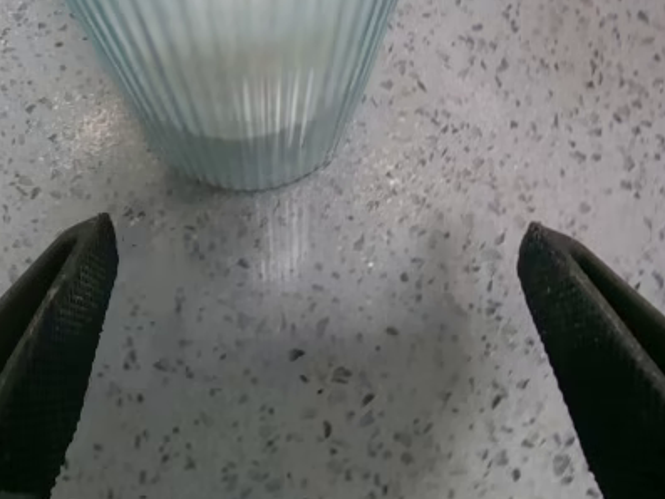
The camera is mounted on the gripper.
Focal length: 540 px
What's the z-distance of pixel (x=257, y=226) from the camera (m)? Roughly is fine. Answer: 0.17 meters.
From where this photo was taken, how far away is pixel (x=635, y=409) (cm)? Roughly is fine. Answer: 9 centimeters.
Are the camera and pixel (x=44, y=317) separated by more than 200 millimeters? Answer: No.
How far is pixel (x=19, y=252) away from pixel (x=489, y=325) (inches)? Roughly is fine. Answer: 6 inches.
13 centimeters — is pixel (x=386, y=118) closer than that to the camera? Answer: No.
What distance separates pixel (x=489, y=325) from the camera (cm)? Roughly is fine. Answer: 16 centimeters.
